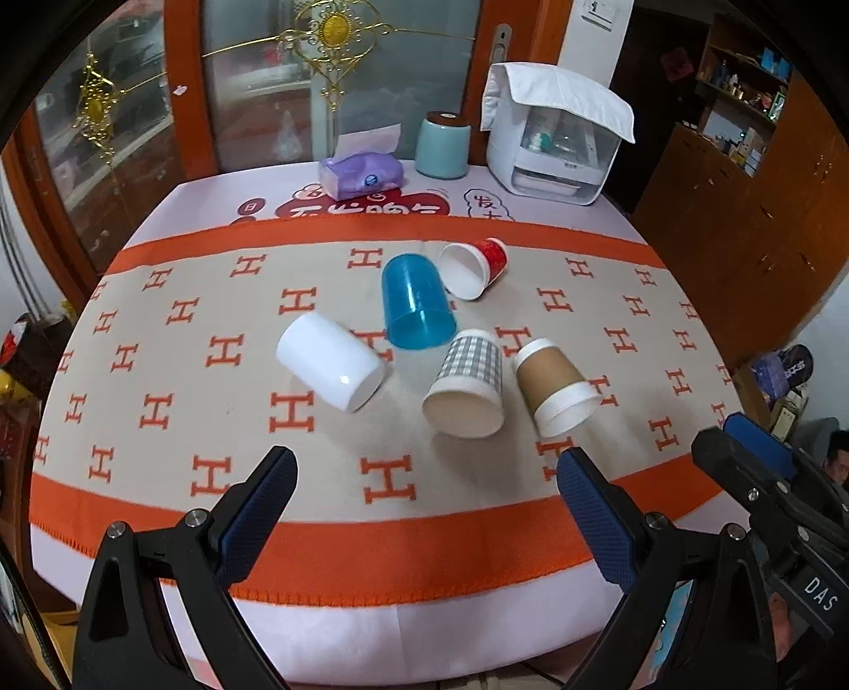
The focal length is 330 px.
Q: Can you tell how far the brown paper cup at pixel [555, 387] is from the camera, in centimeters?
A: 28.2cm.
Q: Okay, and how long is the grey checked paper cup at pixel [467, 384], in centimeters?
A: 10.4cm.
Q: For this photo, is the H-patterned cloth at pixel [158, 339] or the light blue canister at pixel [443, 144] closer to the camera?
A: The H-patterned cloth.
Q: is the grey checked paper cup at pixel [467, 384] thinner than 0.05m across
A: Nope.
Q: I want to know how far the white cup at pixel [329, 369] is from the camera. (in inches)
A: 10.9in.
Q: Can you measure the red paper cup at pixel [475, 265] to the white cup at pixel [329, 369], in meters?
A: 0.213m.
